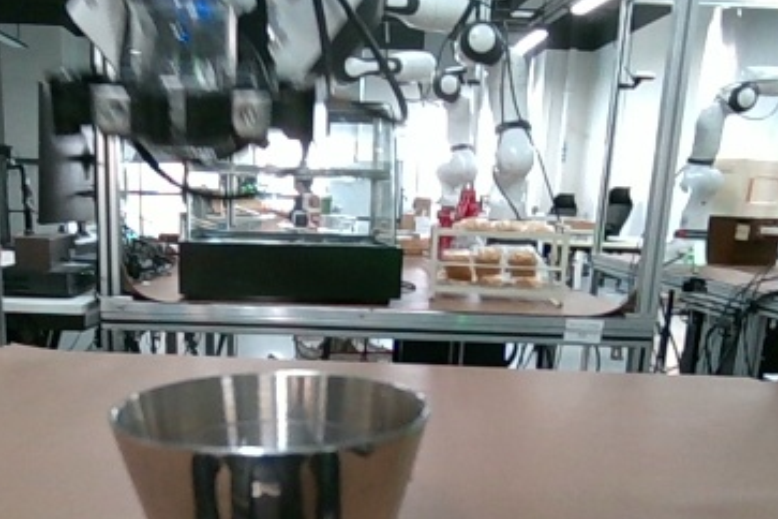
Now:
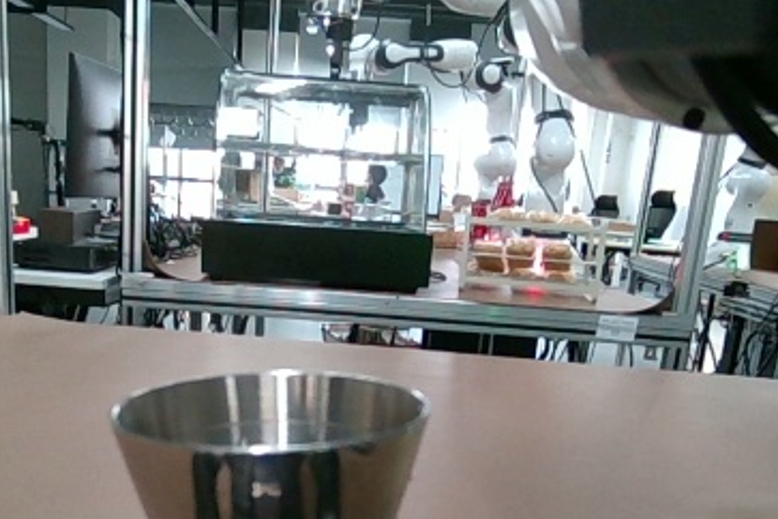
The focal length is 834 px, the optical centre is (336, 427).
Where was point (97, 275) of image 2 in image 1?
[76, 300]
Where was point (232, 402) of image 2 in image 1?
moved
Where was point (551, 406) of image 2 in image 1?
[527, 413]
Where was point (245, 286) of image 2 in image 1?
[221, 305]
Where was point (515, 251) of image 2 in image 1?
[482, 260]
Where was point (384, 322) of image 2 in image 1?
[357, 334]
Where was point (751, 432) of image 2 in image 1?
[715, 430]
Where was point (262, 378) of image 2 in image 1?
moved
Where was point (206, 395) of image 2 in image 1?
moved
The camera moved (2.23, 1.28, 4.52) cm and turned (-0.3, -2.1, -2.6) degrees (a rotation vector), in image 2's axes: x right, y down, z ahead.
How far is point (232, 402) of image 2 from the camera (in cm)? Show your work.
Same point in image 1: it moved, so can't triangulate
Estimated depth ≈ 14.3 cm
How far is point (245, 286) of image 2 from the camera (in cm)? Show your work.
Same point in image 1: (221, 305)
Lens distortion: small
Corrected for the turn = (221, 305) rotated by (0.3, 2.1, 2.6) degrees = (258, 297)
Disparity in x = 258 − 245 = 13 px
Pixels from centre = 258 − 336 = -78 px
Depth = (focal length × move right − pixels from centre × move ahead) / disparity = (834 × 2.23 − (-78) × 4.52) / 13 = (1859.82 − (-352.56)) / 13 = 2212.38 / 13 = 170.2 cm
